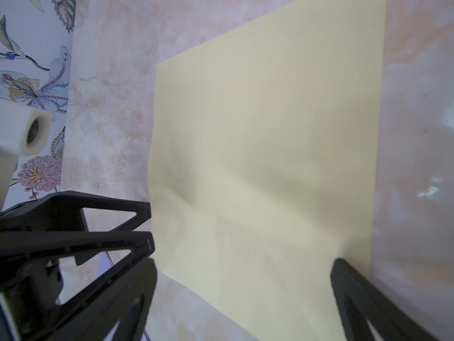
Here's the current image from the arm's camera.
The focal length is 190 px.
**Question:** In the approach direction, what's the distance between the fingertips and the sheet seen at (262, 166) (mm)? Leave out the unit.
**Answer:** 45

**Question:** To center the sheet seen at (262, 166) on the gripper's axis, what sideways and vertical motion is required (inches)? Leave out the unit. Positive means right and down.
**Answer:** 0.4, -1.3

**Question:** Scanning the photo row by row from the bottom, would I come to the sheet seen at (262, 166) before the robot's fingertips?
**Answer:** no

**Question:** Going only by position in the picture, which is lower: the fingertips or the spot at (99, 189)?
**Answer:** the fingertips

